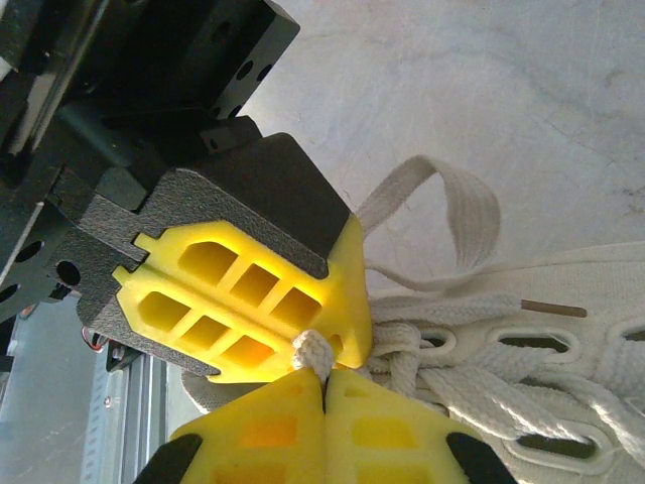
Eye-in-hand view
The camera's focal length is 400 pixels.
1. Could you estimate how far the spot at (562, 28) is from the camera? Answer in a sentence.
It's about 203 millimetres away.
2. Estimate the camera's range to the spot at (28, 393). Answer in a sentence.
Its depth is about 612 millimetres.
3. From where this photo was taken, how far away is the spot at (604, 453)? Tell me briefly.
Maybe 93 millimetres.
